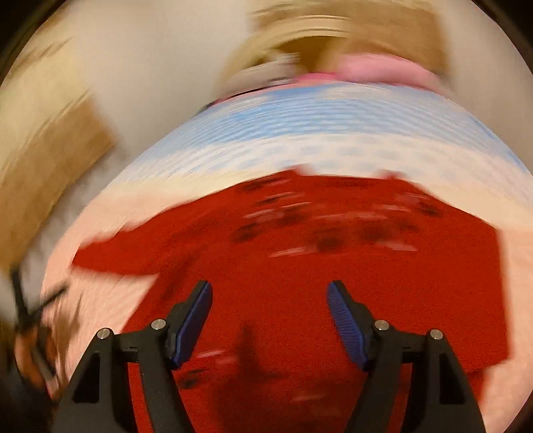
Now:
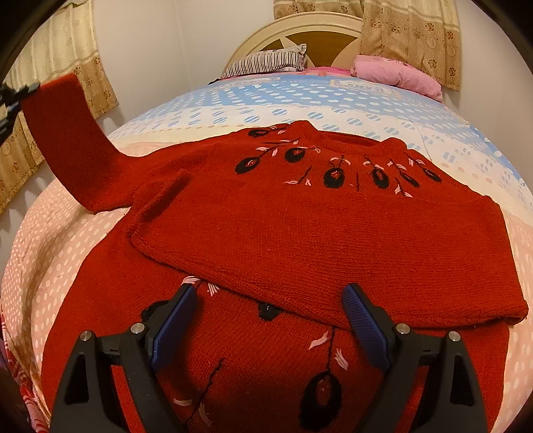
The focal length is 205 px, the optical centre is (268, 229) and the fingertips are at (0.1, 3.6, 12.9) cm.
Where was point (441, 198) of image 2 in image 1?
[440, 238]
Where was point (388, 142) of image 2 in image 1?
[386, 178]
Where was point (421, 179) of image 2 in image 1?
[420, 220]
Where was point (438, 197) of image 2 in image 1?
[437, 237]
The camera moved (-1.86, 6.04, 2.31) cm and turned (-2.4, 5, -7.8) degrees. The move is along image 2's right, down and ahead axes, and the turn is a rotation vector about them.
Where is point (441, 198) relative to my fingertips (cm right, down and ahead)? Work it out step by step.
In image 1: (440, 238)
Lens distortion: too large to triangulate
Depth ≈ 15.7 cm
Right of the camera ≈ 18.3 cm
Down from the camera ≈ -3.3 cm
From the fingertips = (right, down, depth) − fingertips = (18.3, -3.3, 15.7) − (0.1, 3.6, 12.9) = (18.2, -6.9, 2.8) cm
Between the fingers? no
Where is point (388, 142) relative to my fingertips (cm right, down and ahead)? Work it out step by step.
In image 1: (386, 178)
Lens distortion: too large to triangulate
Depth ≈ 22.4 cm
Right of the camera ≈ 16.3 cm
Down from the camera ≈ -11.9 cm
From the fingertips = (right, down, depth) − fingertips = (16.3, -11.9, 22.4) − (0.1, 3.6, 12.9) = (16.2, -15.5, 9.5) cm
Between the fingers? no
